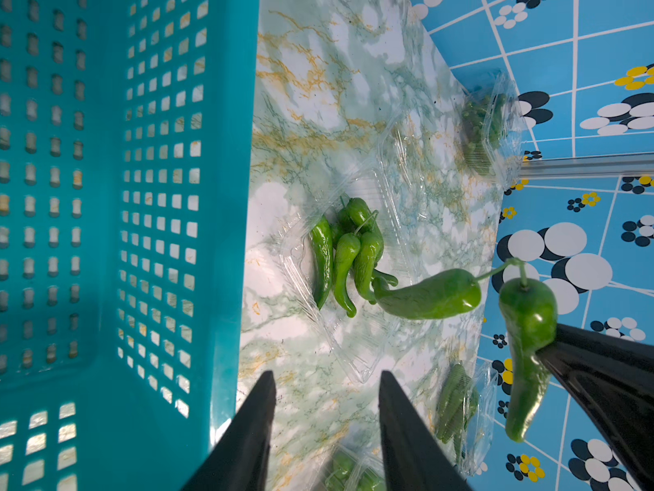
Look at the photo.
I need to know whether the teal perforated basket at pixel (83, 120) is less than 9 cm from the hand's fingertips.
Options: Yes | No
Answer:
No
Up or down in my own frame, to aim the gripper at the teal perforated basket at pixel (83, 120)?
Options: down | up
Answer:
up
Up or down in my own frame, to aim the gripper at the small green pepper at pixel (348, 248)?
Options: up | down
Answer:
down
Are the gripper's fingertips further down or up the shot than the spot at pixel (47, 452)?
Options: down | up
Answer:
up
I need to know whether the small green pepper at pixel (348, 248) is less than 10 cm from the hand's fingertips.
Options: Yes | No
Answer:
No
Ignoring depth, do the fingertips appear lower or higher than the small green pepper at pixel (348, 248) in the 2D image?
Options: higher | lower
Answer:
lower
